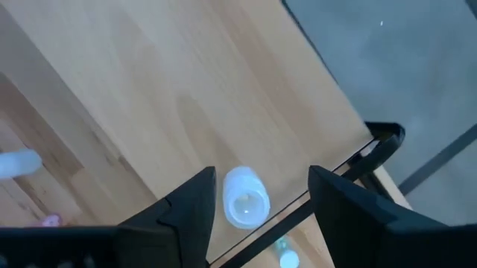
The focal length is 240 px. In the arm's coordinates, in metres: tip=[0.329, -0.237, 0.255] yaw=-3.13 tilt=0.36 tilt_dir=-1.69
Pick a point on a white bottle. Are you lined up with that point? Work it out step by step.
White bottle: at (246, 218)
Where the gripper would land: (248, 154)
Error right in the image ≈ -0.005 m
Error up in the image ≈ -0.040 m
Image right, in the arm's axes = (cos(yaw), sin(yaw)) = (cos(-3.13), sin(-3.13)) = (-1.000, -0.012)
Image up, in the arm's axes = (-sin(yaw), cos(yaw)) = (0.012, -1.000)
Move = error right × image right + error up × image up = -0.005 × (-1.000, -0.012) + (-0.040) × (0.012, -1.000) = (0.005, 0.040) m
Goal = tip + move = (0.329, -0.237) + (0.005, 0.040) = (0.334, -0.197) m
Distance to move = √(0.005² + 0.040²) = 0.040 m
Lined up (within 0.02 m)? 0.040 ≥ 0.02, so no
